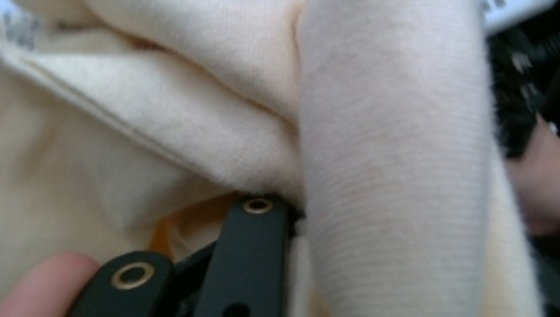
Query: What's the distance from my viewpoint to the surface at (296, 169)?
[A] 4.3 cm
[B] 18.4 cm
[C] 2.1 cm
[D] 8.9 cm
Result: [D] 8.9 cm
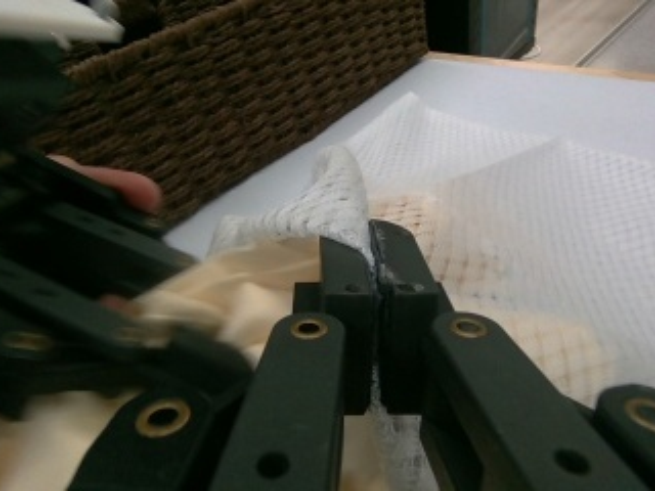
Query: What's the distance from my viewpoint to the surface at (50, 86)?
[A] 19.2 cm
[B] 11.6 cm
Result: [B] 11.6 cm
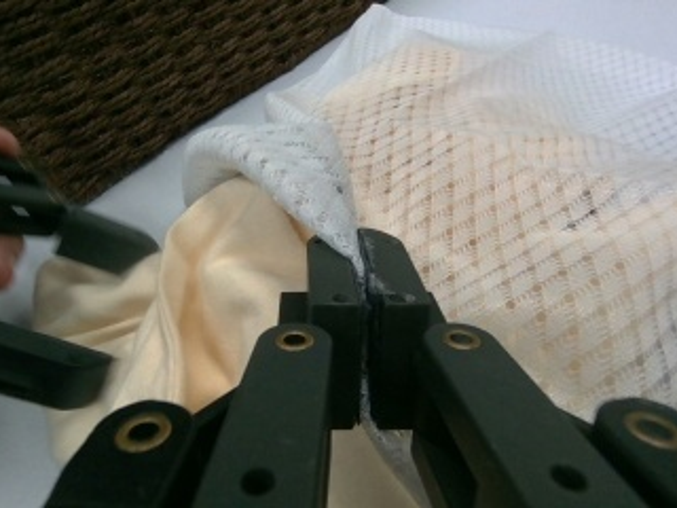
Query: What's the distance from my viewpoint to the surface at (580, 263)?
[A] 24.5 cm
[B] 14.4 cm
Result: [B] 14.4 cm
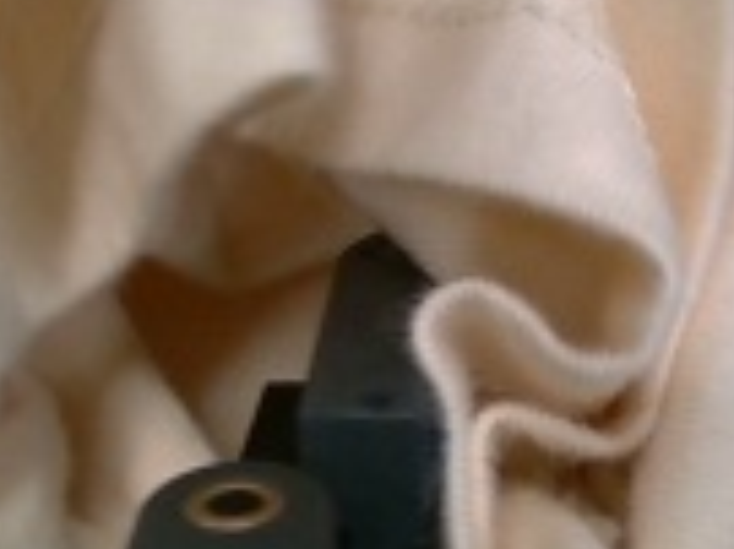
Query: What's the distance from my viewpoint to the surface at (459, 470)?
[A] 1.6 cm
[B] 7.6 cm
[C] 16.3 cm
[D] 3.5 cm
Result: [B] 7.6 cm
